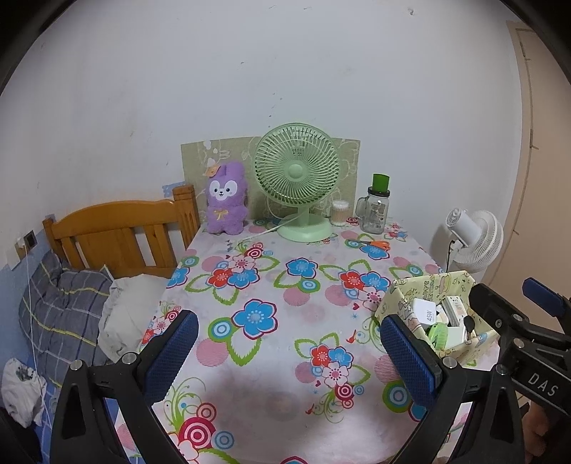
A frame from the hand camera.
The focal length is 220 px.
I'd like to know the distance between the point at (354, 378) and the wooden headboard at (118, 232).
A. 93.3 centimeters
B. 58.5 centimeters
A.
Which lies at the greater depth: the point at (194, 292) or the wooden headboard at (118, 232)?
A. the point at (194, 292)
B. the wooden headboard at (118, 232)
B.
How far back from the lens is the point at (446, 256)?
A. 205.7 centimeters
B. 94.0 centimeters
B.
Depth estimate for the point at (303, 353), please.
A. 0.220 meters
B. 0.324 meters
B.
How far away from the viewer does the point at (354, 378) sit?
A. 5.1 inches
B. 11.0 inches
B.
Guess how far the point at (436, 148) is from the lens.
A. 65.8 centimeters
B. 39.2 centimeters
A.
